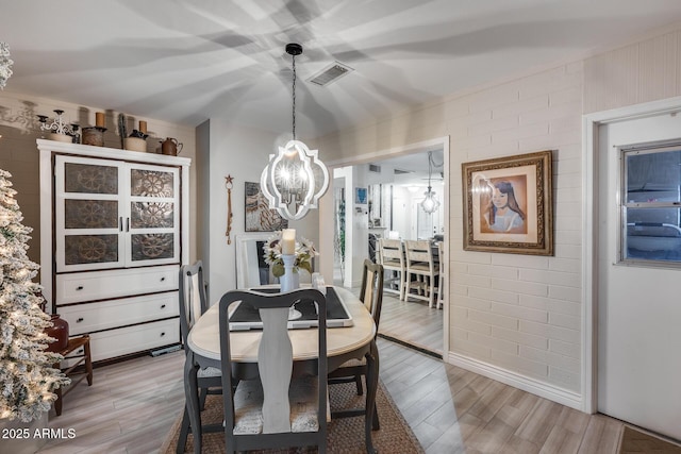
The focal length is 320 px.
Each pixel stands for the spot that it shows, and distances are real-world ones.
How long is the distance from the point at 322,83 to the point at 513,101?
1565mm

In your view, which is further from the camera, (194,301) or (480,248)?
(480,248)

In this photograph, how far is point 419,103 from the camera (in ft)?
10.6

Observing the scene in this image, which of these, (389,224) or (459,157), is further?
(389,224)

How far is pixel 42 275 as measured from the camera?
2713mm

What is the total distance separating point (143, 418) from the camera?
2.24m

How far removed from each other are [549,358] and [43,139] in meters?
4.39

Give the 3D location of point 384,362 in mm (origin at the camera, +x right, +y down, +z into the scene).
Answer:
(424, 1298, 3109)

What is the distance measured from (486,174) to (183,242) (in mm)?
3065

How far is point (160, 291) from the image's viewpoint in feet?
10.9

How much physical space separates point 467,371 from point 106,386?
3.07 m

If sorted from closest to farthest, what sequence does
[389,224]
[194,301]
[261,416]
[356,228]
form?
[261,416]
[194,301]
[356,228]
[389,224]

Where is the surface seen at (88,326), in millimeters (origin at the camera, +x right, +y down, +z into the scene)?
(-2271, 903, 2922)

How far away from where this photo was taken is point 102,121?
3039mm

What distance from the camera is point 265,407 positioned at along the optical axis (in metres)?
1.41

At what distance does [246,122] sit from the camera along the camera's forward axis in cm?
387

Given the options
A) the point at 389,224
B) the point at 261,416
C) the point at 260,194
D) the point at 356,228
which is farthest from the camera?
the point at 389,224

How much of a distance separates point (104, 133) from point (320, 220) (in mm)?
2649

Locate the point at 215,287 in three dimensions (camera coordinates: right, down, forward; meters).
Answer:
(-1.45, 0.70, 3.76)

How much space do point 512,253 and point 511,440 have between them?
4.33ft

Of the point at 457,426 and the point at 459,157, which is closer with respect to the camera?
the point at 457,426

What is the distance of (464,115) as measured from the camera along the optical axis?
2.92 meters

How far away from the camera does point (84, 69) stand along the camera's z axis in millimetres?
2494
